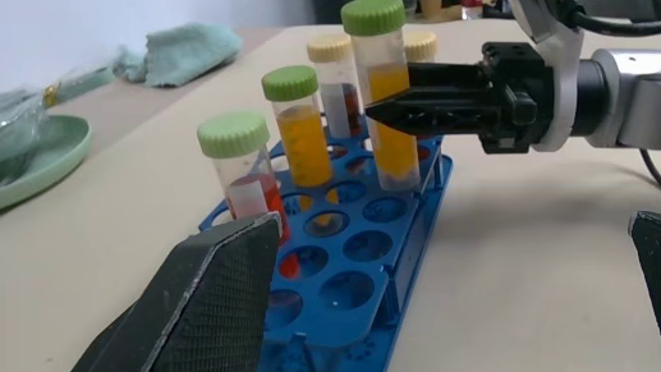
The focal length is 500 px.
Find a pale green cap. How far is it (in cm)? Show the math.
Location: (237, 133)
Edges: (200, 143), (266, 126)
Size in the image = √((266 − 200)² + (143 − 126)²) = 68 px
Physical size ≈ 3.2 cm
Depth = focal length × physical size / size in the image = 500 × 3.2 / 68 = 23.5 cm
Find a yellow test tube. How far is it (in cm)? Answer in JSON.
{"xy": [373, 21], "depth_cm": 26.0}
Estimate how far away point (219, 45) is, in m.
0.720
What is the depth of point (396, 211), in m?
0.312
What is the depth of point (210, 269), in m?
0.071
